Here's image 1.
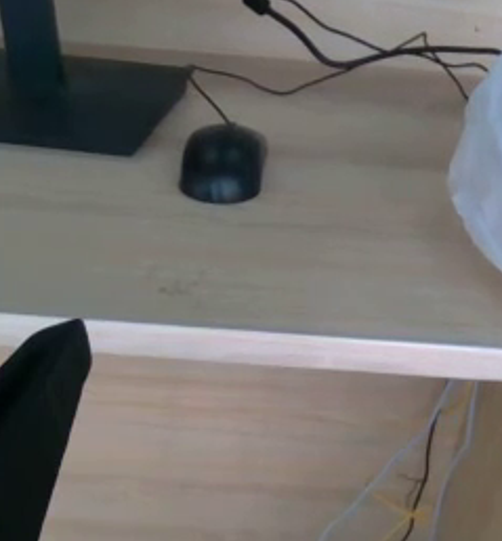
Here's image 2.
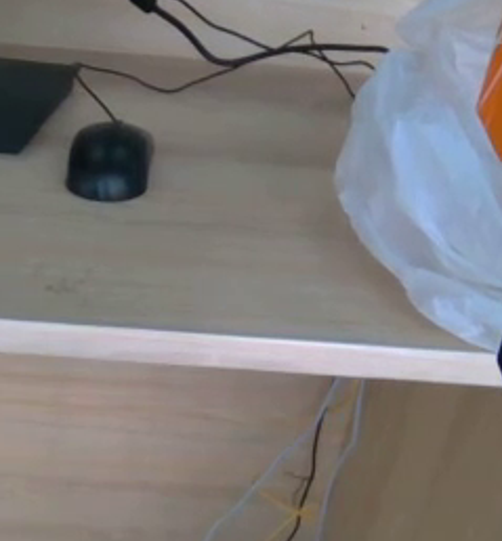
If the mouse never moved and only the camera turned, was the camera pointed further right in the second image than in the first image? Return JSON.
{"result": "yes"}
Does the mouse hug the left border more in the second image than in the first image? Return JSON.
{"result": "yes"}
